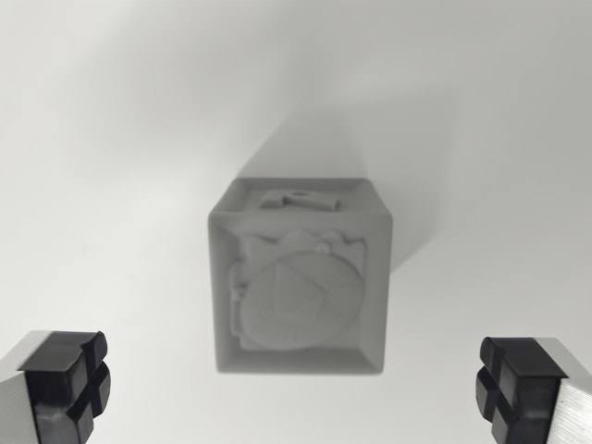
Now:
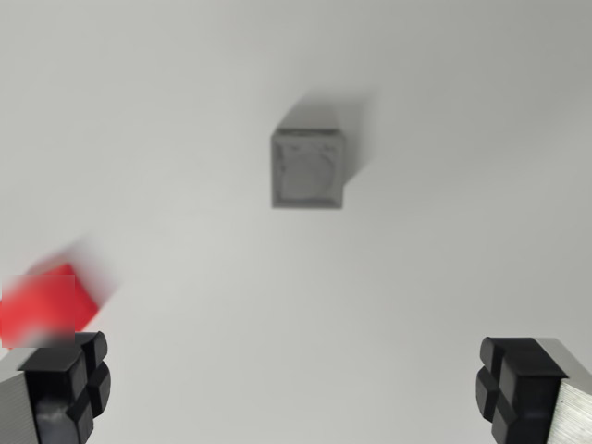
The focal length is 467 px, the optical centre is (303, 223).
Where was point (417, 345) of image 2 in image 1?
out of view
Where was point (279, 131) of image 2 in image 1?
[239, 187]
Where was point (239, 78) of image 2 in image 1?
[154, 76]
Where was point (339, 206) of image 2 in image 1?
[379, 368]
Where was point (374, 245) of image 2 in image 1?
[431, 396]
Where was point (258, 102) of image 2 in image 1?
[198, 126]
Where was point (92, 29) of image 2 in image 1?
out of view
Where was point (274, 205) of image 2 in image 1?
[224, 368]
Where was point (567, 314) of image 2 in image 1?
out of view
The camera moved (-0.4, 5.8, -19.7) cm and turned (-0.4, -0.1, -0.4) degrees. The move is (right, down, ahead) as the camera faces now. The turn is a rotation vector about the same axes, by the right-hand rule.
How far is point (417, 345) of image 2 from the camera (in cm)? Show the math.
In image 1: out of view, so can't triangulate
Depth ~ 44.1 cm
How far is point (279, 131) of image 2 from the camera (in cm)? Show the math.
In image 1: (239, 187)
Lens distortion: small
Corrected for the turn = (239, 187) rotated by (0.4, 0.1, 0.4) degrees = (240, 183)
Disparity in y = 183 - 131 = 52 px
Pixels from centre = 183 - 223 = -40 px
Depth = (focal length * move down - pixels from centre * move ahead) / disparity = (467 * 5.8 - (-40) * (-19.7)) / 52 = (2708.6 - 788) / 52 = 1920.6 / 52 = 36.9 cm
